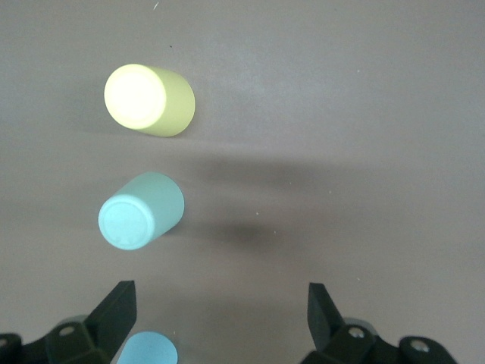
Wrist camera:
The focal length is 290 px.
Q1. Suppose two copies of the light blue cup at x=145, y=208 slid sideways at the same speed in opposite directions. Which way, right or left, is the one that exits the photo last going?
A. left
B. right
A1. B

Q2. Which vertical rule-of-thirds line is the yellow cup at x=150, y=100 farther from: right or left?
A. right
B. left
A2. A

